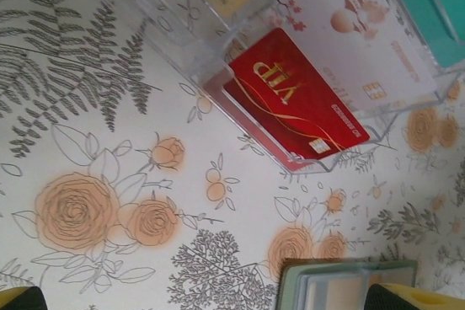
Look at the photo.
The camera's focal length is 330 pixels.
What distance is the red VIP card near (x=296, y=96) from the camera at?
about 17.2 centimeters

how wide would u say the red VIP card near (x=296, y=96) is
about 4.5 centimeters

